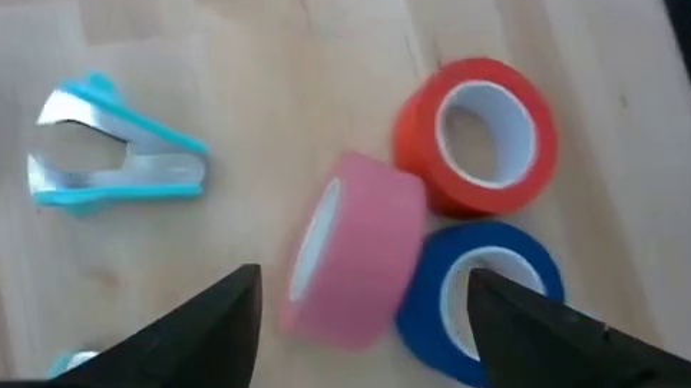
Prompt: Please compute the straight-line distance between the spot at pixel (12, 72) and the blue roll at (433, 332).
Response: Straight-line distance, the spot at pixel (12, 72) to the blue roll at (433, 332): 18.0 centimetres.

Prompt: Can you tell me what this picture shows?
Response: A gripper's dark fingers reach over a pale wooden surface holding several rolls of coloured tape and a staple remover.

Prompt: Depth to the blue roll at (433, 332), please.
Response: Seen from the camera, the blue roll at (433, 332) lies at a depth of 15.8 centimetres.

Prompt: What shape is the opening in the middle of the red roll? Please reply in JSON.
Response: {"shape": "round"}

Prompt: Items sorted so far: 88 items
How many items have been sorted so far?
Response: 88 items

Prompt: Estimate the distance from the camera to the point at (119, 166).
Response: From where the picture was taken, the point at (119, 166) is about 17.0 centimetres away.

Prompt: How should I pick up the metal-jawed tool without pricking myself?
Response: Hold it by its coloured sides and keep your fingers away from the metal jaws.

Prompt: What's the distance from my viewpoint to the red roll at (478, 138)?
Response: The red roll at (478, 138) lies at roughly 20.7 centimetres from the camera.

